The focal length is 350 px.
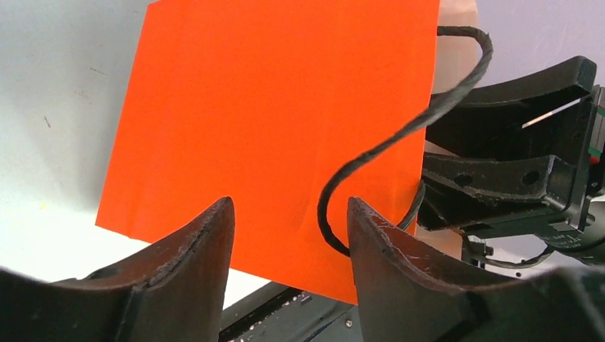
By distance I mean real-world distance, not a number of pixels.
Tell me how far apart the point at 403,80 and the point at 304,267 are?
0.111 m

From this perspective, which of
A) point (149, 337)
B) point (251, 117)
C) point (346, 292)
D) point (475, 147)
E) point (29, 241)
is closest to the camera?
point (149, 337)

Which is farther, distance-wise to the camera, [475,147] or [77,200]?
[77,200]

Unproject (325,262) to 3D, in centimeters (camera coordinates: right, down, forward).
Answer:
(1.1, 4.7, 18.3)

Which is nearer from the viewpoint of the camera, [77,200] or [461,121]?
[461,121]

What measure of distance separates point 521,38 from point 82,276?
0.747 metres

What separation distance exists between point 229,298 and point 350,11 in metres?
0.327

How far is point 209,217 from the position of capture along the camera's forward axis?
0.118 meters

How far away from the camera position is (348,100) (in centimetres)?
19.4

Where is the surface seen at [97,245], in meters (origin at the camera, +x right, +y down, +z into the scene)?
(-0.189, 0.069, 0.319)

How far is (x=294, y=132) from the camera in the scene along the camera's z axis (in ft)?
0.655

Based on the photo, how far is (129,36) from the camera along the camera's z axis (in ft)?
1.167

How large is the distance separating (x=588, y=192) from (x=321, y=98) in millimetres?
133

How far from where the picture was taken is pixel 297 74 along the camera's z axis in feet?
0.678

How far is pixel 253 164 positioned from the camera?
0.205 m

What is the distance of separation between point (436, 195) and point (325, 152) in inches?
3.03

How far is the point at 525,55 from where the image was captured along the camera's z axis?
63.2 centimetres

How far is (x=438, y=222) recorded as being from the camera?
0.226 m

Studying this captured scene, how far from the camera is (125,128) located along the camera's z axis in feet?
0.853

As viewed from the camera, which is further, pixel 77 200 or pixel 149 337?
pixel 77 200

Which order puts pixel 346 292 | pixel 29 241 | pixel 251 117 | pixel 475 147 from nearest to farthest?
1. pixel 346 292
2. pixel 251 117
3. pixel 475 147
4. pixel 29 241

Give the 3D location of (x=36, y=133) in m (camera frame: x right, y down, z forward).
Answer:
(-0.232, -0.032, 0.298)

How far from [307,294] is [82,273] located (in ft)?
0.873
